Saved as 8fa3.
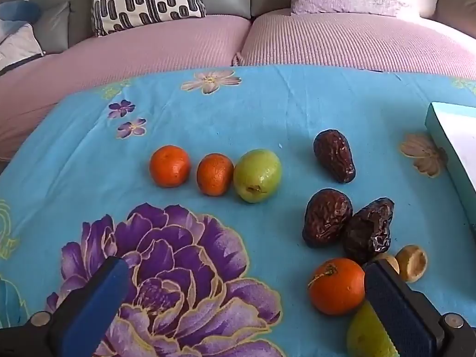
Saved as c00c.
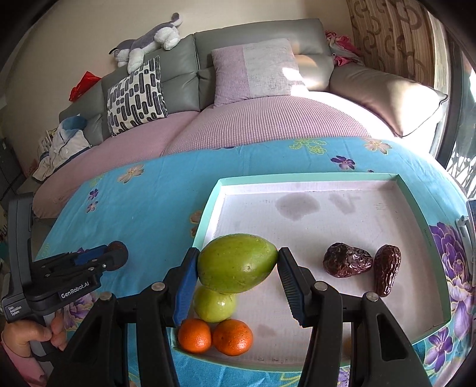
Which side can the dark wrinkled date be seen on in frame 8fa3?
Right.

